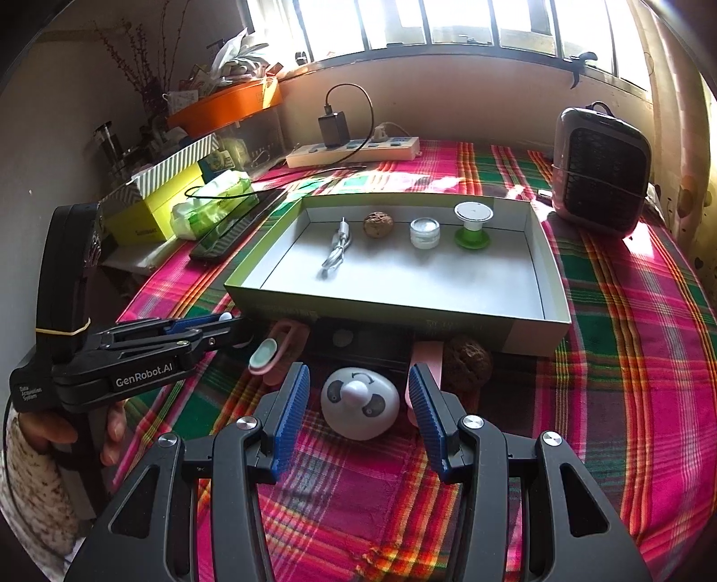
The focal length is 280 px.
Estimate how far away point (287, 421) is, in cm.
8.1
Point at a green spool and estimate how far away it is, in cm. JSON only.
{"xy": [472, 223], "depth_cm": 21.3}
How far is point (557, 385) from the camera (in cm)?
13.2
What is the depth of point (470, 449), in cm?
6.9
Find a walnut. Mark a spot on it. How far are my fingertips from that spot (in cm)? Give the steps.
Where the fingertips would meet: at (358, 376), depth ≈ 12.9 cm
Walnut: at (379, 223), depth ≈ 24.1 cm
Forward = object depth - fingertip depth = 24.1 - 12.9 = 11.2 cm
Right of the fingertips ≈ 2.0 cm
Down from the fingertips ≈ -10.6 cm
Distance = √(forward² + right² + down²) = √(11.2² + 2.0² + (-10.6)²) = 15.5 cm
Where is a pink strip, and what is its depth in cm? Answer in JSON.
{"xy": [426, 353], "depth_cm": 14.6}
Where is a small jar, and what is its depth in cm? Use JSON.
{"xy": [425, 233], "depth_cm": 22.6}
